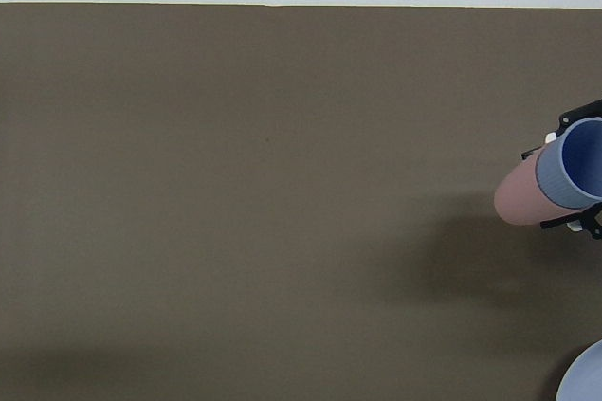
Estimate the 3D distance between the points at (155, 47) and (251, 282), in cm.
35.1
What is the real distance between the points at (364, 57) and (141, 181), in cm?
34.9
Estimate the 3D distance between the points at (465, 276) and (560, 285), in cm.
12.5
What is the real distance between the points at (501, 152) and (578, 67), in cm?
16.1
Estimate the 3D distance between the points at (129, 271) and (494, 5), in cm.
62.2
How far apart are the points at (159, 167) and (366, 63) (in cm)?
31.7
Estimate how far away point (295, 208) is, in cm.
87.3
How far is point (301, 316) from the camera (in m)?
0.850
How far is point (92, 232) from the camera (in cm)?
87.0
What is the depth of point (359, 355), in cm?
84.7
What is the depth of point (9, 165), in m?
0.877
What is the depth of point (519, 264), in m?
0.855
